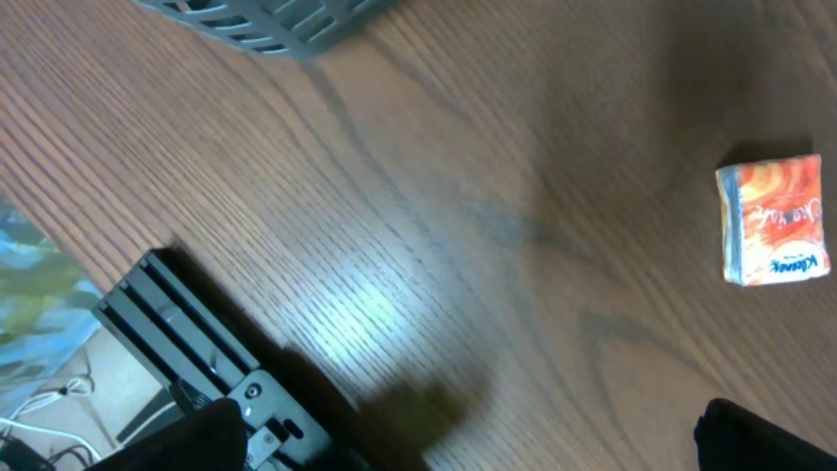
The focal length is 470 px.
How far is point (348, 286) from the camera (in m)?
0.319
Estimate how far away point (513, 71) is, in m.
0.303
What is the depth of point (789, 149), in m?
0.298
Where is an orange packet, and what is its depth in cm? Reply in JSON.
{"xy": [771, 189], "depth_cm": 26.9}
